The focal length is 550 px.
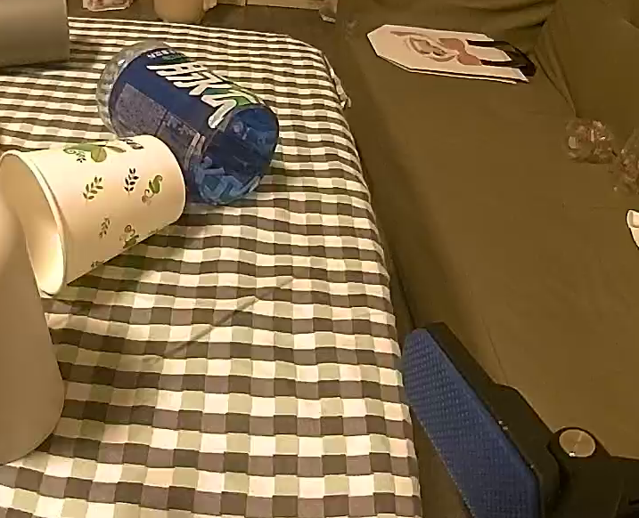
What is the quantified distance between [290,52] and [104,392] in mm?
388

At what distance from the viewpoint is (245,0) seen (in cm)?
191.0

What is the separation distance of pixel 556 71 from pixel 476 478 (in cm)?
122.3

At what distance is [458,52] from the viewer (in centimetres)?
109.7

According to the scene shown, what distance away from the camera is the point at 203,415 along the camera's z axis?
22.4 cm

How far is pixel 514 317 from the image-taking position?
0.597 m

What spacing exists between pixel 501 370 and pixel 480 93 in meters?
0.621

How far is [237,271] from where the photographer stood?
0.286 meters

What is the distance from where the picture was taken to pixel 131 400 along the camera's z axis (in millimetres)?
220

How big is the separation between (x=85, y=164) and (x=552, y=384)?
1.655ft

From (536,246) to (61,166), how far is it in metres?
0.623

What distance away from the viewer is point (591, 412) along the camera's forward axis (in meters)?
0.520

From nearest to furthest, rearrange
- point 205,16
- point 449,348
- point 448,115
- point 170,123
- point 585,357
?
point 449,348, point 170,123, point 585,357, point 448,115, point 205,16

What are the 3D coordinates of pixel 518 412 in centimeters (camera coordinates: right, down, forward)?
(3.4, 2.6, 8.6)

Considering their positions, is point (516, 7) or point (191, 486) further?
point (516, 7)

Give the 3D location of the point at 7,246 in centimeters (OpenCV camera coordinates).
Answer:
(-9.1, -0.1, 14.3)

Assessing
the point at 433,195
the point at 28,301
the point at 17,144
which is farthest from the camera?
the point at 433,195

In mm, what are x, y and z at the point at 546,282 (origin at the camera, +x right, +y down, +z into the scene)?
(286, 39, 647)

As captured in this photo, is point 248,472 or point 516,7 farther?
point 516,7

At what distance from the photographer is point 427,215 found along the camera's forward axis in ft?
2.325

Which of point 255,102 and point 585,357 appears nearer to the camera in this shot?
point 255,102

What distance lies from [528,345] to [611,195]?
16.15 inches

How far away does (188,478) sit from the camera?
0.657ft
